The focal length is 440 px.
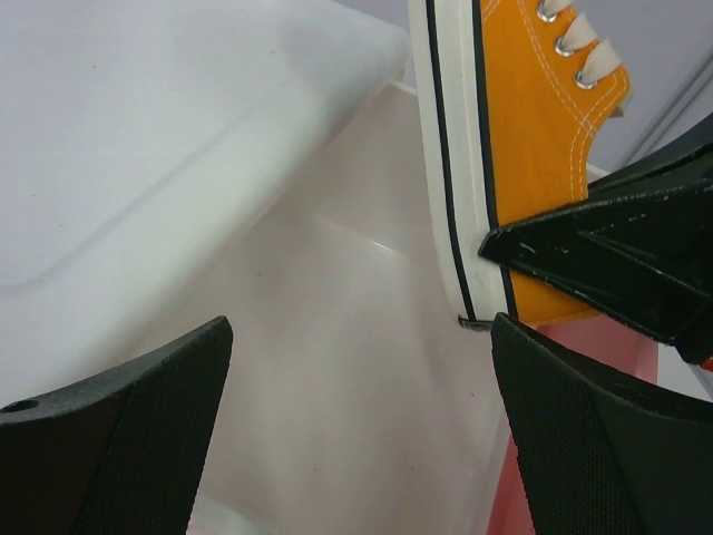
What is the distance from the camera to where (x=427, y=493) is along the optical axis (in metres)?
0.318

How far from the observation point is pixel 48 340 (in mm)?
145

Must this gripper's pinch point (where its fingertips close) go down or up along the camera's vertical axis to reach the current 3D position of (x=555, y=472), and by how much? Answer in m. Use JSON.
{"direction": "down", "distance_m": 0.026}

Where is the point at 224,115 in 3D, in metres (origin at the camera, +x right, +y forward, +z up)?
(-0.072, 0.227, 0.080)

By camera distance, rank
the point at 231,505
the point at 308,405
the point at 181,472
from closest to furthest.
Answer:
1. the point at 181,472
2. the point at 231,505
3. the point at 308,405

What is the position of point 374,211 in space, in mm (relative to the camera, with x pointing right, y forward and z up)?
(11, 416, 55)

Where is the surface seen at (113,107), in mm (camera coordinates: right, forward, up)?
(-126, 218, 81)

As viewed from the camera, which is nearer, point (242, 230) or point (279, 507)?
point (242, 230)

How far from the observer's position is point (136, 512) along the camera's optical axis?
3.68 inches

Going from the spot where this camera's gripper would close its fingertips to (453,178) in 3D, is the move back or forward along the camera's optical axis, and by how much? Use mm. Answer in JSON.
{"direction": "forward", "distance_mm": 38}

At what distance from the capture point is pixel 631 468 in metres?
0.065

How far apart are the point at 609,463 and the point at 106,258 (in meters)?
0.173

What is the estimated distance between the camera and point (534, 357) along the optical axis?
106mm

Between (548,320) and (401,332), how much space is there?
0.209m

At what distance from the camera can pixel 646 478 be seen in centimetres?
6.1

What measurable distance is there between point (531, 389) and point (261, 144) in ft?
0.562

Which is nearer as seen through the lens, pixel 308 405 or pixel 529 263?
pixel 529 263

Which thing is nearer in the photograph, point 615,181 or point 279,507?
point 615,181

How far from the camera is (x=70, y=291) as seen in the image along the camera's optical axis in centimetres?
15.6

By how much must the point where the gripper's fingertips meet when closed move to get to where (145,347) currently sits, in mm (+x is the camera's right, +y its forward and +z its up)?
(-83, 19, -12)

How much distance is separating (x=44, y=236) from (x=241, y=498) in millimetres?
214

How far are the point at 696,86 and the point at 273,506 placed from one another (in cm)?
93.5

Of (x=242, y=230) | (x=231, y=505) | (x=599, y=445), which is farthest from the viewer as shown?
(x=231, y=505)

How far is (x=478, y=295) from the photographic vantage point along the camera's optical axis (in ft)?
0.632

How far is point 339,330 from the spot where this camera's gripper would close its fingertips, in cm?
23.2

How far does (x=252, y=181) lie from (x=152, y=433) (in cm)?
13.2

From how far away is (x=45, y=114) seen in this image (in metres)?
0.208
